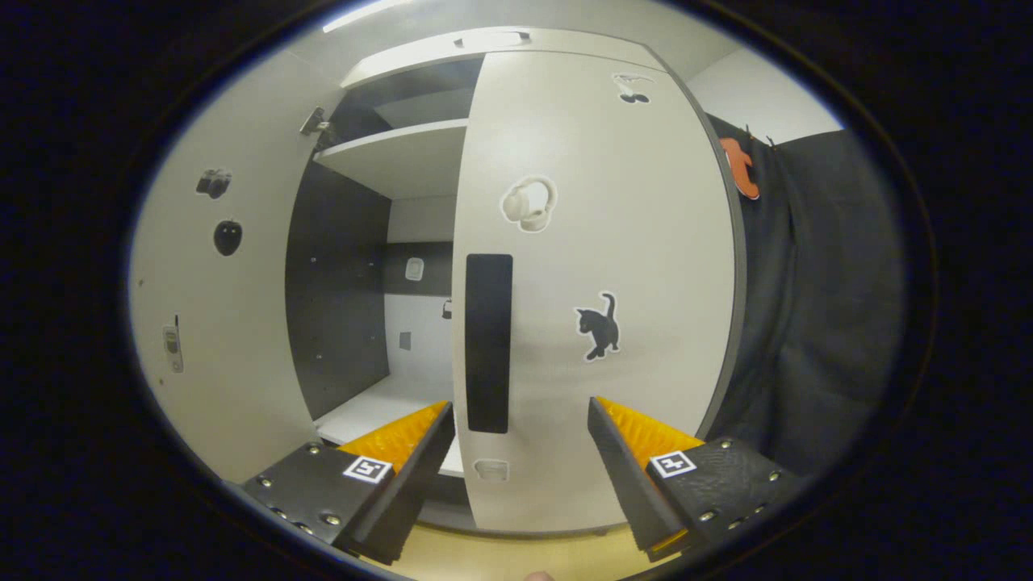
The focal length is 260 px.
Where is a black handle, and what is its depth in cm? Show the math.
Location: (489, 267)
Edges: (464, 342), (510, 344)
Size in the image = √((510 - 464)² + (344 - 342)²) = 46 px
Physical size ≈ 2.9 cm
Distance from the camera = focal length × physical size / size in the image = 260 × 2.9 / 46 = 16.4 cm
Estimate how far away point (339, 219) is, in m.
0.315
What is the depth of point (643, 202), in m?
0.177
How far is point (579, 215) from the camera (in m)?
0.181
